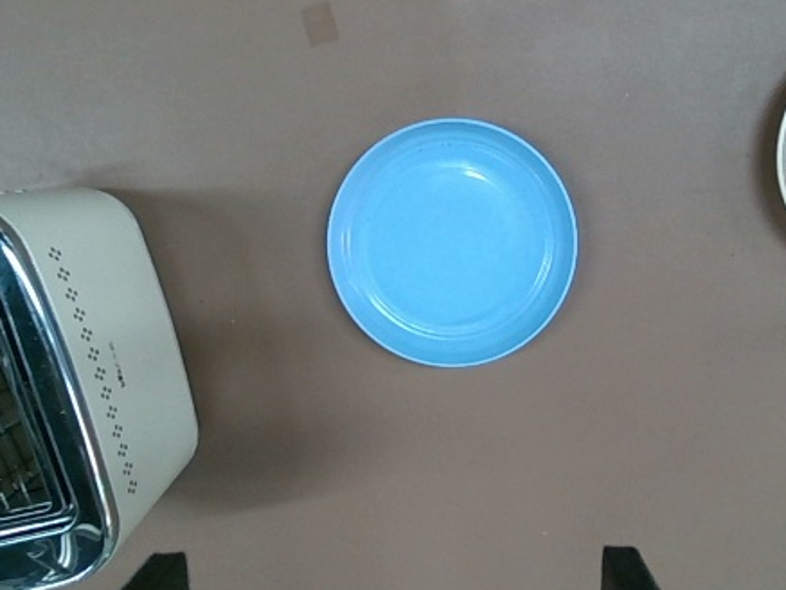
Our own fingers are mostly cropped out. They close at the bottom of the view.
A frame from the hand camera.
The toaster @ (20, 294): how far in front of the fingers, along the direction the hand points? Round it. 23 cm.
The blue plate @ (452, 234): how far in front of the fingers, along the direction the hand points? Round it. 41 cm.
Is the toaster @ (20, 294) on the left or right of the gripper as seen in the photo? Left.
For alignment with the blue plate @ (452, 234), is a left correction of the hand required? No.
